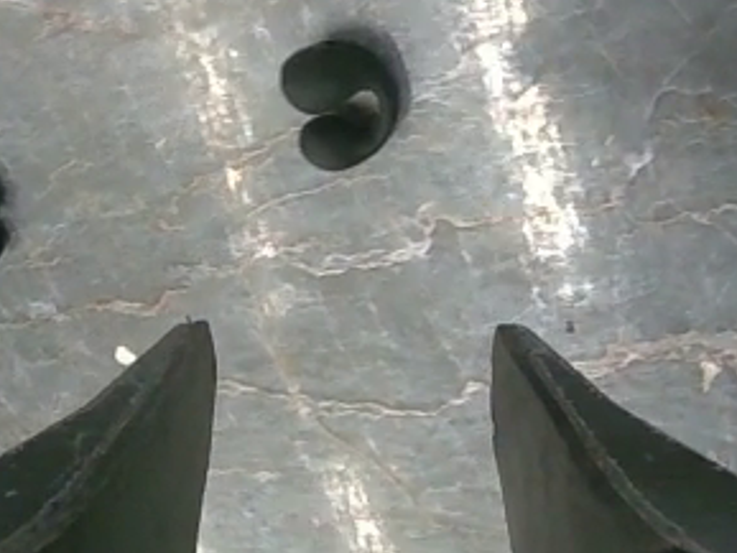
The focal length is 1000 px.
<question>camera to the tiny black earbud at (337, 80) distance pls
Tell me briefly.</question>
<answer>The distance between the lens and the tiny black earbud at (337, 80) is 0.197 metres.</answer>
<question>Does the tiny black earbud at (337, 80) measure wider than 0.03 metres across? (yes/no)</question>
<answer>no</answer>
